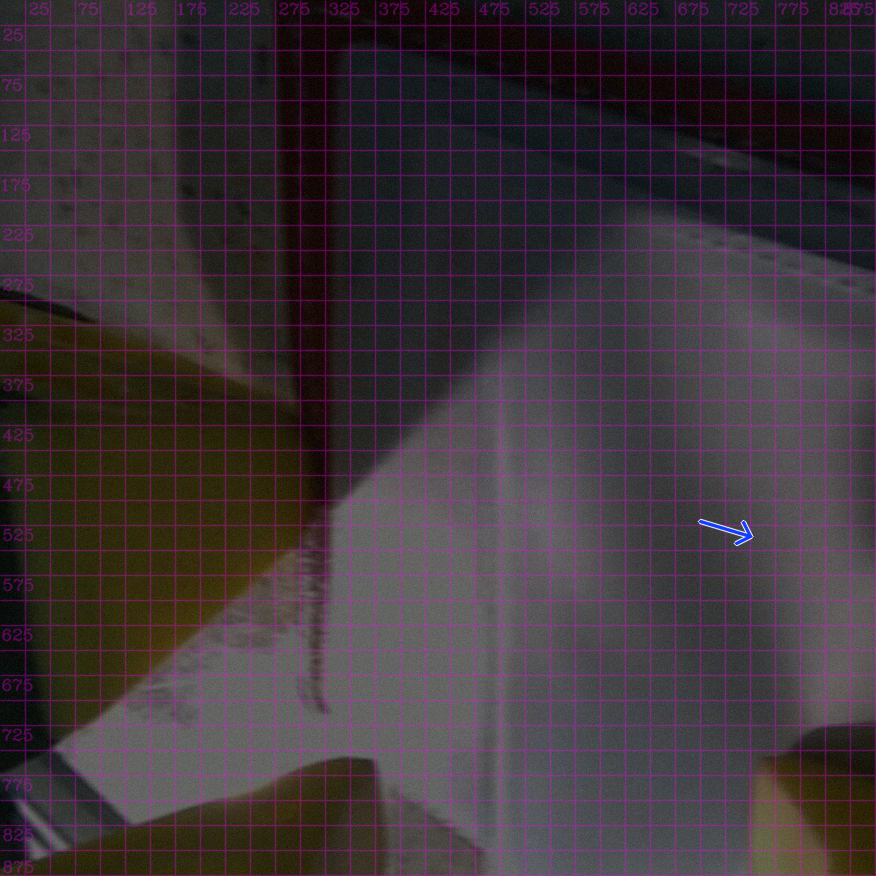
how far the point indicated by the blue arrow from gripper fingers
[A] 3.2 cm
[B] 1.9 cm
A
